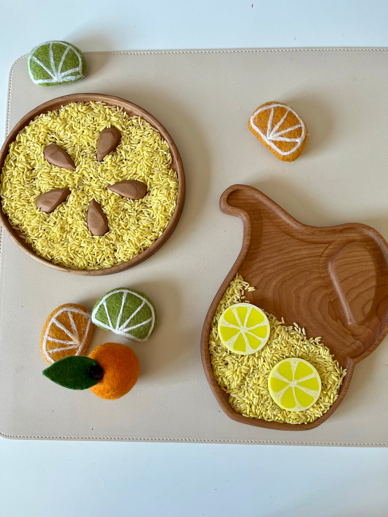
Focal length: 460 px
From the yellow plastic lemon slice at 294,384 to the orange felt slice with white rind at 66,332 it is 19.9 cm.
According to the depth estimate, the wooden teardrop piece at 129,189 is 40.0 cm from the camera.
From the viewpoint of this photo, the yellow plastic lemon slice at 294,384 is 38.4 cm away.
